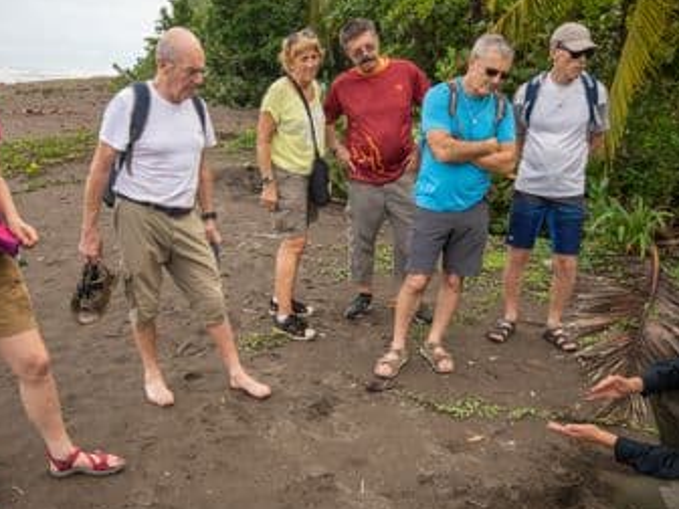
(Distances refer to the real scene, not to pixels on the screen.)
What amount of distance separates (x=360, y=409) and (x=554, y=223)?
186 cm

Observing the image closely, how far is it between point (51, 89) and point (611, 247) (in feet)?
64.2

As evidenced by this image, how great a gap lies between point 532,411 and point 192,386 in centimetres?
212

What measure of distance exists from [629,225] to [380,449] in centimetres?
409

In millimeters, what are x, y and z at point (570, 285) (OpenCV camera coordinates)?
(1650, 235, 4524)

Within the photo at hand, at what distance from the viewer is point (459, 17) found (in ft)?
31.5

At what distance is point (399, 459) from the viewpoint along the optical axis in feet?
10.8

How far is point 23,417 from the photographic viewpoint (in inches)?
143

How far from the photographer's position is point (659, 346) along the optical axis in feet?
10.2

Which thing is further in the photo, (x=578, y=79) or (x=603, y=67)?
(x=603, y=67)

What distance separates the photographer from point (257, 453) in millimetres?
3339

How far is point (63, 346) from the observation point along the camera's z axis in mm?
4575

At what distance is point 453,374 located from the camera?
163 inches

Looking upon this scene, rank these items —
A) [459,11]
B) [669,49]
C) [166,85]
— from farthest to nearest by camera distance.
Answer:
[459,11], [669,49], [166,85]

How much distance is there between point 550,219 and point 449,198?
97 centimetres

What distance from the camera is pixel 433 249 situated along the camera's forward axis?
3.91 metres

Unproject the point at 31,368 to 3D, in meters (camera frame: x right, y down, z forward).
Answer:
(-1.34, 0.50, 2.69)

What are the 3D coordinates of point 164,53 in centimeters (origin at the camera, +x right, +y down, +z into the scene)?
(-85, -96, 311)

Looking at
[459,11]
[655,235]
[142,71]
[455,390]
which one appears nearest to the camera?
[455,390]

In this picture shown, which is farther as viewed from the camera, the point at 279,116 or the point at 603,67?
the point at 603,67

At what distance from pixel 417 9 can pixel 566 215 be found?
6.03 metres

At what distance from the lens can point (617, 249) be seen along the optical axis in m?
6.23

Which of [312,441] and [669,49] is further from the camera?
[669,49]
